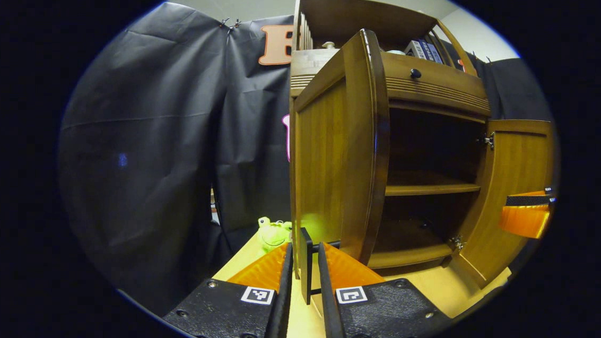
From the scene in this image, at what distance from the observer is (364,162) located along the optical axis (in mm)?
115

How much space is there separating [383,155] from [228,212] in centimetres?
75.9

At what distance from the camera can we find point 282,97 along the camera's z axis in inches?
28.17

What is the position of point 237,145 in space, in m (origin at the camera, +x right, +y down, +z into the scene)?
(-0.262, -0.112, 0.669)

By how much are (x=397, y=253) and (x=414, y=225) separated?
238 mm

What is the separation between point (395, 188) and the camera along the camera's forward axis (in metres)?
0.346

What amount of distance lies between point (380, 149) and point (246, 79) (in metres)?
0.774

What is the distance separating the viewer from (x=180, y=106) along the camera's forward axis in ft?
1.382

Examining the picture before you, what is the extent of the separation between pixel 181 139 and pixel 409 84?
64.3cm

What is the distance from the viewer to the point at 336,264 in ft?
0.327

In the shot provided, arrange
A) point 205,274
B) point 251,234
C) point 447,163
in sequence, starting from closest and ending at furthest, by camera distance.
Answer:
point 447,163, point 205,274, point 251,234

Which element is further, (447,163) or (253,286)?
(447,163)

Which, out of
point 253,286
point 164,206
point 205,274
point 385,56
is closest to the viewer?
point 253,286

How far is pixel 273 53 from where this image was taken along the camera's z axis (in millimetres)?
640

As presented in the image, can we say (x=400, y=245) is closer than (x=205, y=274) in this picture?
Yes

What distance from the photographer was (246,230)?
0.788 metres

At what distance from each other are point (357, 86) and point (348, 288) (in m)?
0.148

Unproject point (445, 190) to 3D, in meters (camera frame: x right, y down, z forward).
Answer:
(0.351, 0.062, 0.297)

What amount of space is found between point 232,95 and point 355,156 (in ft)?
2.318

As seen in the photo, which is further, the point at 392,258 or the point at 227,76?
the point at 227,76

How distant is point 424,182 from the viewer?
1.246 ft

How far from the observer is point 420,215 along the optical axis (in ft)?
2.101

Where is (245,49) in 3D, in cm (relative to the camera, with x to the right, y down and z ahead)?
(-28.6, -67.9, 62.1)
